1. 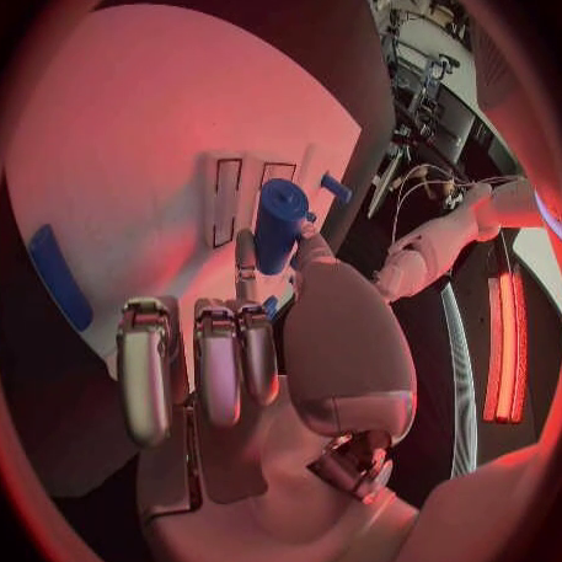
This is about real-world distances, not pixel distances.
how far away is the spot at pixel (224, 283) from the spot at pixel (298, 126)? 147 millimetres
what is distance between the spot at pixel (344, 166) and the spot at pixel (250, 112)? 233 millimetres
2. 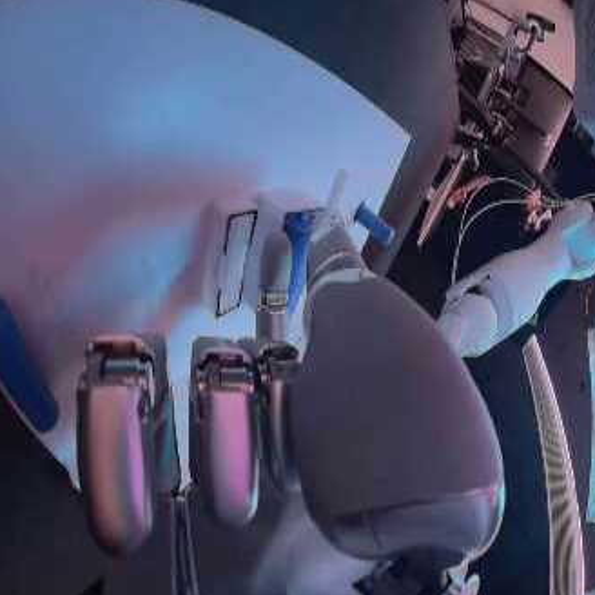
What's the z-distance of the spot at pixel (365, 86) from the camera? 151 millimetres
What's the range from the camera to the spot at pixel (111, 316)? 93 millimetres
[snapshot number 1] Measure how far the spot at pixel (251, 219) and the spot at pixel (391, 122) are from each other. 568 millimetres
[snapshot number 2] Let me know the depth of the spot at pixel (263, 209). 127 millimetres
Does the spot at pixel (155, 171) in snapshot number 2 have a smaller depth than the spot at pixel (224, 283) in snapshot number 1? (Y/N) Y
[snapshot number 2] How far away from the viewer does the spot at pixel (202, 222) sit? 111 millimetres
